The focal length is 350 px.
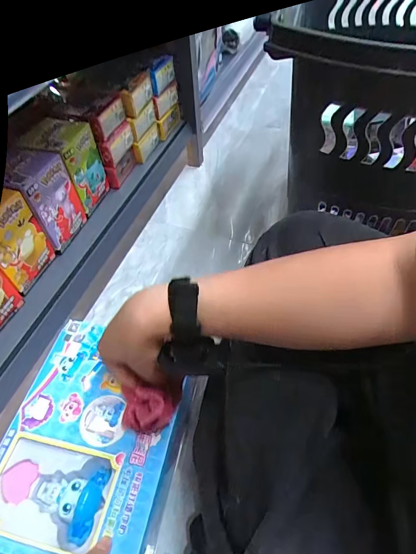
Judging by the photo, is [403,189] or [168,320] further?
[403,189]

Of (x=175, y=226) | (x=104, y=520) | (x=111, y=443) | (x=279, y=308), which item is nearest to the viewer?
(x=279, y=308)

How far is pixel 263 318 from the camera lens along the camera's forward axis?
1.009ft

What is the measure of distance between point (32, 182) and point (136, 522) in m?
0.415

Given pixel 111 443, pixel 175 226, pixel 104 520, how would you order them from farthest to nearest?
pixel 175 226 → pixel 111 443 → pixel 104 520

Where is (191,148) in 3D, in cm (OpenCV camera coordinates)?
(-3.6, -28.6, 78.4)

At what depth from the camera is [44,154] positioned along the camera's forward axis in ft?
1.560

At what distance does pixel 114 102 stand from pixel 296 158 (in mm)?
308

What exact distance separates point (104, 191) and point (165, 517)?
49.3 cm

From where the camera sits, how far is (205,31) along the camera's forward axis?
0.672m

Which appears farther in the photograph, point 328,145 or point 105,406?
point 105,406

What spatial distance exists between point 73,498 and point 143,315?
23.5 centimetres

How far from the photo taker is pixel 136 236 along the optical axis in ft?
2.371

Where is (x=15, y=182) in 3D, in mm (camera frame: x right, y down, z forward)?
(-241, -119, 441)

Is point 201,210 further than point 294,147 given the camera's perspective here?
Yes

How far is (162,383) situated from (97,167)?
0.364m

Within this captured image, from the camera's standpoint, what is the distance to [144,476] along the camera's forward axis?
389mm

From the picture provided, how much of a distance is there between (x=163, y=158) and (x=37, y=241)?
0.329m

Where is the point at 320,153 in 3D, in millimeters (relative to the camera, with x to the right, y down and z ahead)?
(132, -145, 412)

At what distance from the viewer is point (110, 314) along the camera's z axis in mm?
605

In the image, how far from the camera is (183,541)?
16.00 inches

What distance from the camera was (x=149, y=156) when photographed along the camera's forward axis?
2.222ft

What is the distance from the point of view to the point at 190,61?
2.068ft
